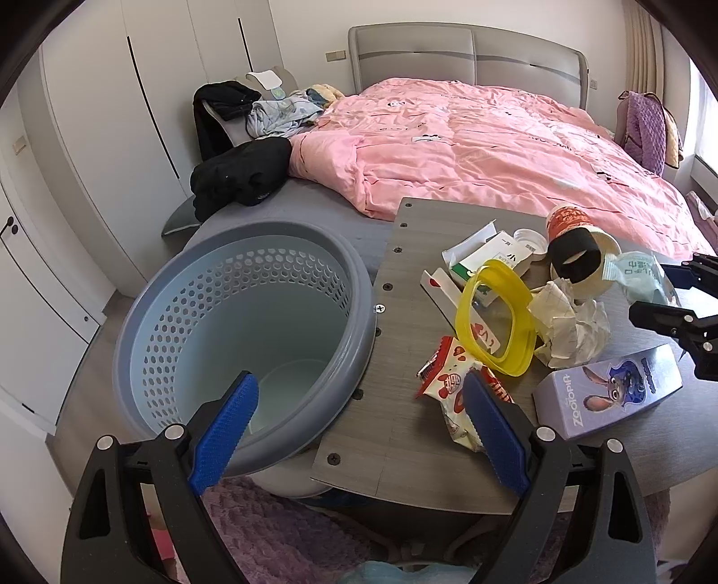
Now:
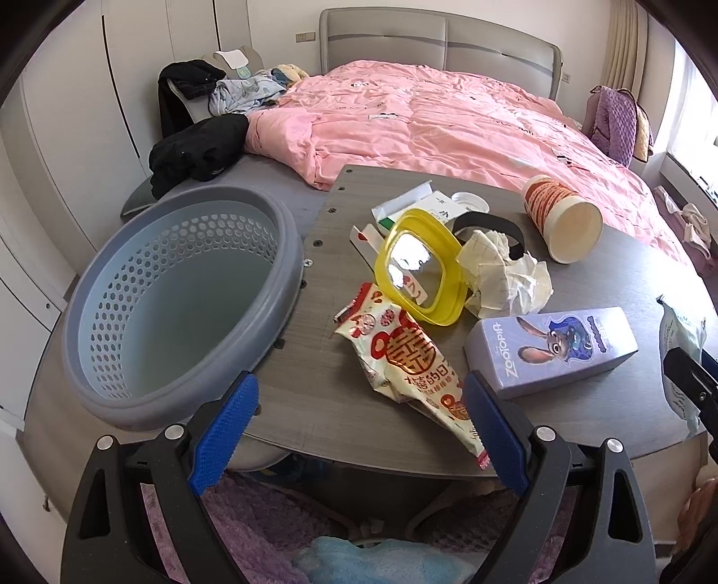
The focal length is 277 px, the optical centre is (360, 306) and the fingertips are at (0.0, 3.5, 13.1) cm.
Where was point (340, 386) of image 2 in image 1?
[419, 437]
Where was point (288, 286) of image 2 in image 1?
[366, 336]
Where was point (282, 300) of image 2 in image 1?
[361, 350]
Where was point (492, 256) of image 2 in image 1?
[565, 309]
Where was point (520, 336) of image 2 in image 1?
[586, 385]
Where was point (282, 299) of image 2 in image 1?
[361, 350]
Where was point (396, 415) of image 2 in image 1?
[472, 463]
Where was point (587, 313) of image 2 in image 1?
[641, 355]
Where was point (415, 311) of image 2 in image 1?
[490, 361]
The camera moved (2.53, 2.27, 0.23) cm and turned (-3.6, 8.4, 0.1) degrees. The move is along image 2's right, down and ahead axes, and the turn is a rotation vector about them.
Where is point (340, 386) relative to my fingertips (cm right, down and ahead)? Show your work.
Match in image 1: (419, 437)
Lens distortion: too large to triangulate
Depth by eye: about 16.2 cm
Right of the camera = (x - centre x) * depth / focal length = (340 - 360) * 16.2 / 277 = -1.2 cm
Down from the camera = (y - centre y) * depth / focal length = (386 - 306) * 16.2 / 277 = 4.7 cm
From the fingertips = (right, down, depth) - fingertips = (-1.2, 4.7, 16.2) - (0.0, 3.5, 13.1) = (-1.2, 1.2, 3.1) cm
Between the fingers? no
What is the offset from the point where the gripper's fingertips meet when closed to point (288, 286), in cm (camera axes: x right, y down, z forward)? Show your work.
Match in image 1: (366, 336)
Lens distortion: small
With the camera's turn undone = (366, 336) rotated by (3.6, -8.4, -0.1) degrees = (325, 319)
Shift in x = 325 - 288 = 37 px
Pixels from centre = 325 - 360 = -35 px
Depth = (focal length * move right - pixels from centre * move ahead) / shift = (277 * 2.53 - (-35) * 0.23) / 37 = (700.81 - (-8.05)) / 37 = 708.86 / 37 = 19.2 cm
Right of the camera: about -5.1 cm
Down from the camera: about -1.5 cm
From the fingertips = (right, down, depth) - fingertips = (-5.1, -1.5, 19.2) - (0.0, 3.5, 13.1) = (-5.1, -5.0, 6.1) cm
Between the fingers? no
